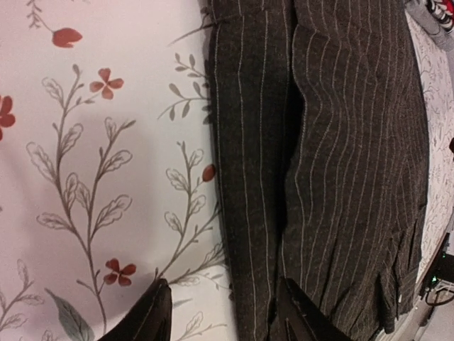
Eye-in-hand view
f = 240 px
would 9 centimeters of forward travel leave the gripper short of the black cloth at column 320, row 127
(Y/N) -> N
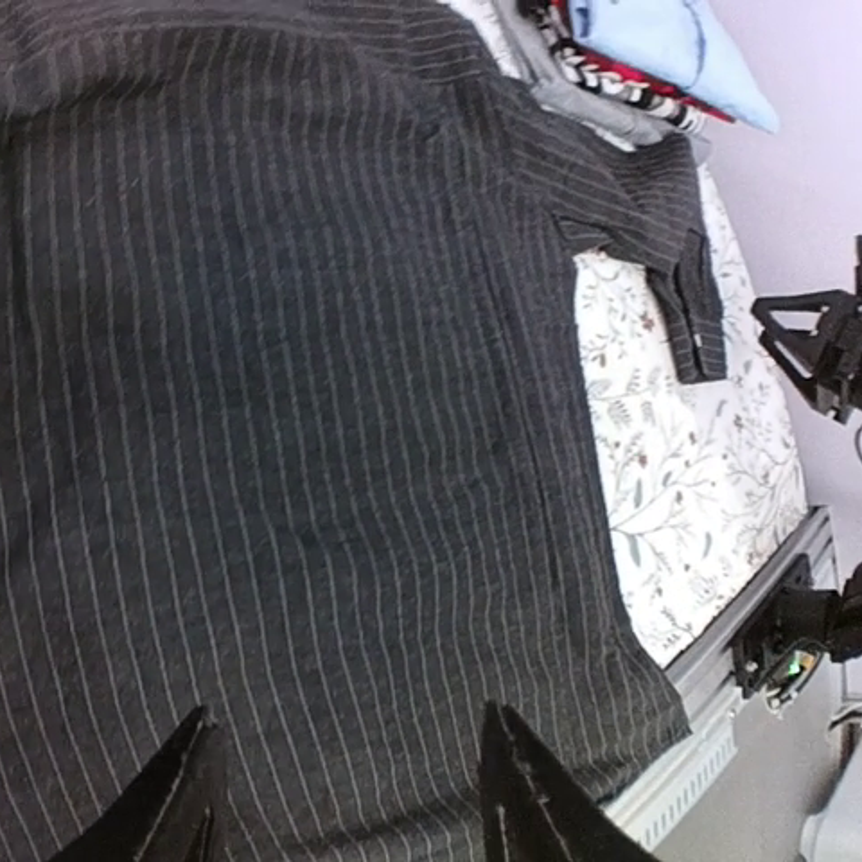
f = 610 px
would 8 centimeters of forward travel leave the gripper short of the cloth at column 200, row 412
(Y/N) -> Y
